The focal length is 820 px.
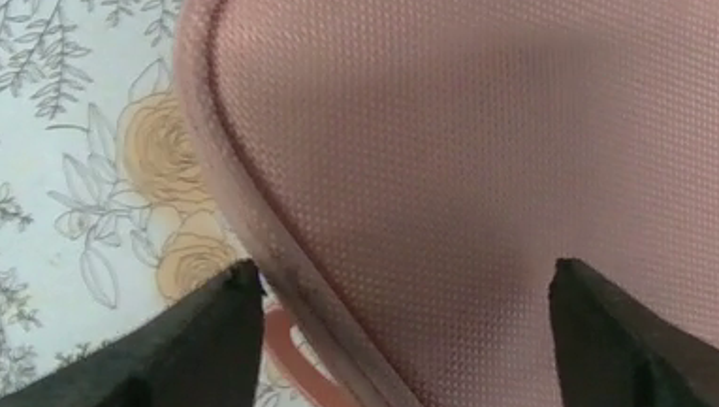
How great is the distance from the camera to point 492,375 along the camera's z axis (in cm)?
16.7

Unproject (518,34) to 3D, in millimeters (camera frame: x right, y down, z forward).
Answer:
(32, -34, 161)

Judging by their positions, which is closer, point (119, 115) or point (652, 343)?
point (652, 343)

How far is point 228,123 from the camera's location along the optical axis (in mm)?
137

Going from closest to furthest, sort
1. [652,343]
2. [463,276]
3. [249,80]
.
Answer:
[652,343] → [249,80] → [463,276]

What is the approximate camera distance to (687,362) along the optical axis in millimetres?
91

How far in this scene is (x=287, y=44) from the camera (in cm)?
14.0

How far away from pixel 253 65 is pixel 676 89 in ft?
0.30

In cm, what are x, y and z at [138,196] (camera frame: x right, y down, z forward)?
(-6.9, -0.2, 26.0)

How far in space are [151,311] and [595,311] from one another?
0.601 ft

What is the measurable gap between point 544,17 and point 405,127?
0.04 m

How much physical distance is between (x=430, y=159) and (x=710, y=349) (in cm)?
7.1

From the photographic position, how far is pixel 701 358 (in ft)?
0.31

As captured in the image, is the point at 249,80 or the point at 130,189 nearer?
the point at 249,80

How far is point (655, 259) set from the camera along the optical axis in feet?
0.57

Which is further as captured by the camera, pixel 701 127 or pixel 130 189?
pixel 130 189

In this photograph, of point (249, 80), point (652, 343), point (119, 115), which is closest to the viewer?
point (652, 343)

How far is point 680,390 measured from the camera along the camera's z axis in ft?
0.27

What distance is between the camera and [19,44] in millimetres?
246

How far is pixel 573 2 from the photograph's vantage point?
164 millimetres

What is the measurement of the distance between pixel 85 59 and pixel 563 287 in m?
0.17

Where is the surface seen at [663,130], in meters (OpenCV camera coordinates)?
(0.066, -0.016, 0.171)
